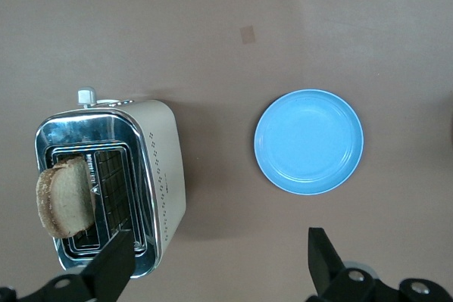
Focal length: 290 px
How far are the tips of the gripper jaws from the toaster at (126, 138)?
Approximately 26.1 cm.

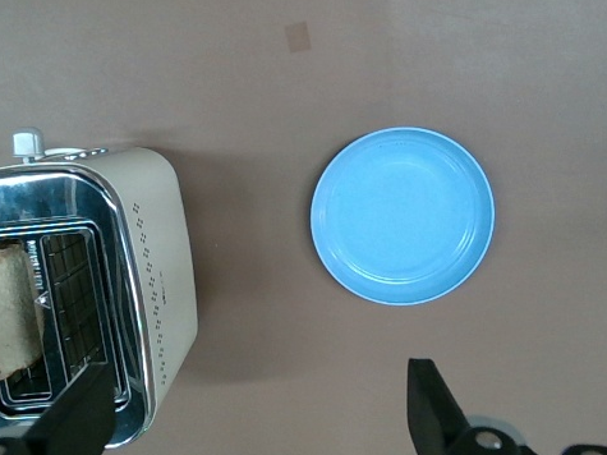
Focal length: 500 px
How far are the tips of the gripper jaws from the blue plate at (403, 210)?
Approximately 40.9 cm.

